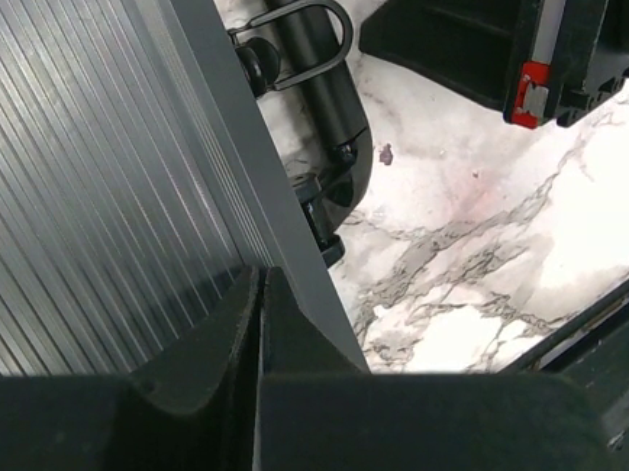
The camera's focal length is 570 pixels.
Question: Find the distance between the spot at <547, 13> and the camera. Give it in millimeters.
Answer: ~155 millimeters.

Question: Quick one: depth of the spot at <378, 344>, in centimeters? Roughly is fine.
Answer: ~29 centimeters.

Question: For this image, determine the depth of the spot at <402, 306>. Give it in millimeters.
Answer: ~286 millimeters.

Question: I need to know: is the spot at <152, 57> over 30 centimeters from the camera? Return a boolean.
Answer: False

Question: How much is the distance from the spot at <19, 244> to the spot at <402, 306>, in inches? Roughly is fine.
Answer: ~8 inches.

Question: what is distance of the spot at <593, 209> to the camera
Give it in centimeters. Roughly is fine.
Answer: ~31 centimeters.

